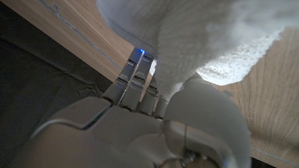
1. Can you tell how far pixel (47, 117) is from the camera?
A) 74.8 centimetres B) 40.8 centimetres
B
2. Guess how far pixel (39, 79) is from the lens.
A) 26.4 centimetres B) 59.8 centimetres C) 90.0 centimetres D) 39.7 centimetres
D
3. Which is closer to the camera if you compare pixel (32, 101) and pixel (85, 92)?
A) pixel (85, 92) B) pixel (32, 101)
B
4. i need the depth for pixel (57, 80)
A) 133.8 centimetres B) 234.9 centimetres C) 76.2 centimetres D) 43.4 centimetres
D
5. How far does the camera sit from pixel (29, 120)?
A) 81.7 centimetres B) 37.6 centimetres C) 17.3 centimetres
B
